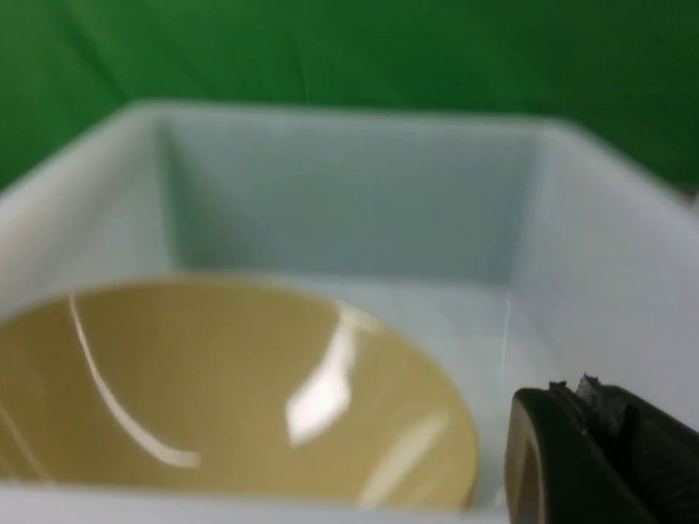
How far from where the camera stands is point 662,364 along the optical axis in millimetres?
387

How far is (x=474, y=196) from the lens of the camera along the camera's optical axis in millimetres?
626

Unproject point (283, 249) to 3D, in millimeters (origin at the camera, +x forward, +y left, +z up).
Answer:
(645, 65, 12)

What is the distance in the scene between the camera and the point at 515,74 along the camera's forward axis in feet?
2.15

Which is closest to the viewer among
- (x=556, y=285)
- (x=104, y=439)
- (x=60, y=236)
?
(x=104, y=439)

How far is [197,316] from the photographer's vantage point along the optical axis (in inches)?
14.20

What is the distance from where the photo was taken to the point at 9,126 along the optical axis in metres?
0.66

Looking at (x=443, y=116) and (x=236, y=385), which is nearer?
(x=236, y=385)

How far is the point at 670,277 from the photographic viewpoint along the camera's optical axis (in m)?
0.39

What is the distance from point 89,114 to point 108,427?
443 millimetres

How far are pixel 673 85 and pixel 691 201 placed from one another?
0.13 metres

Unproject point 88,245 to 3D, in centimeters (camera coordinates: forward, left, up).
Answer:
(41.9, 16.9, 1.1)

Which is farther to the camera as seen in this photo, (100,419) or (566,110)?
(566,110)

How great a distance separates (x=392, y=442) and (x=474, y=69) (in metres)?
0.45

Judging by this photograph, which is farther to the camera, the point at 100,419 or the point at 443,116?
the point at 443,116

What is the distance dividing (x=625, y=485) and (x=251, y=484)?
0.24 metres

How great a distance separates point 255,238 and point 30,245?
310 mm

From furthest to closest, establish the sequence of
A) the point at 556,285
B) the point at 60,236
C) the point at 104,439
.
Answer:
the point at 556,285, the point at 60,236, the point at 104,439

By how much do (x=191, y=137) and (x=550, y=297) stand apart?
1.136ft

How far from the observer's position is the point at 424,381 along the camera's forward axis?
0.30 meters

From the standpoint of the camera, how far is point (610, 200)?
46.7 centimetres

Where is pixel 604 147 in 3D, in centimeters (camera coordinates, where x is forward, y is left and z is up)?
(69.3, -26.2, 11.8)

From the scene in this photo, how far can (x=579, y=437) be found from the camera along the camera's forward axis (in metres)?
0.10
